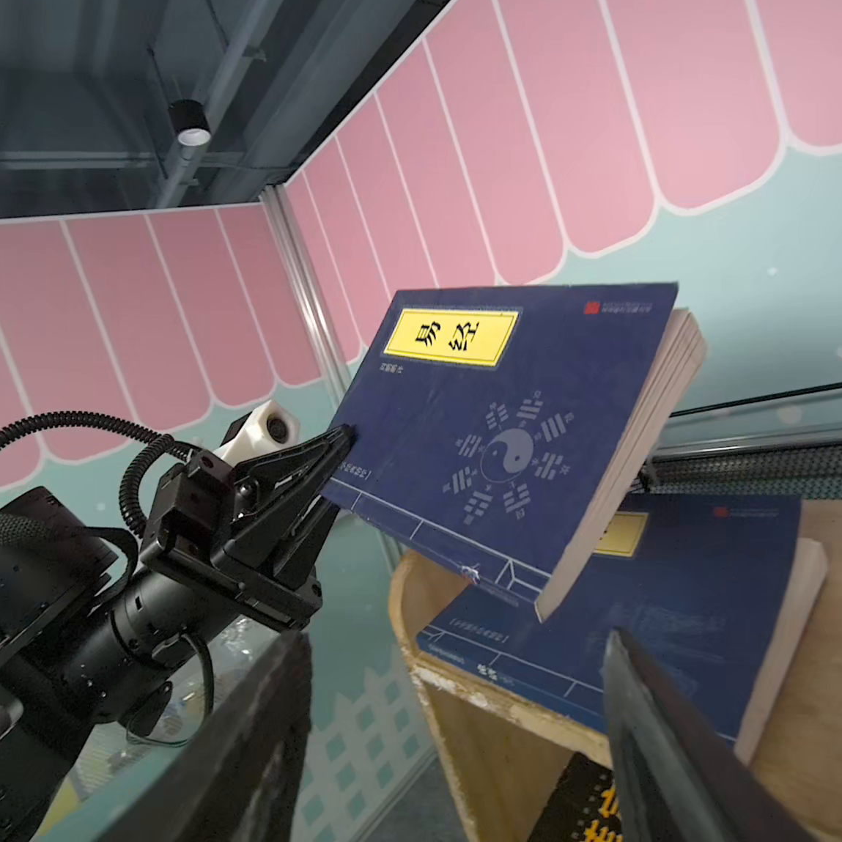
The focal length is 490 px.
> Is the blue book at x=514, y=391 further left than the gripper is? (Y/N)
N.
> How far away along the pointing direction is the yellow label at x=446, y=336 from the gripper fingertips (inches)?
I'd say 7.4 in.
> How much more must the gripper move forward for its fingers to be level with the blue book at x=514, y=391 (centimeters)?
I'd say 13.3 cm.
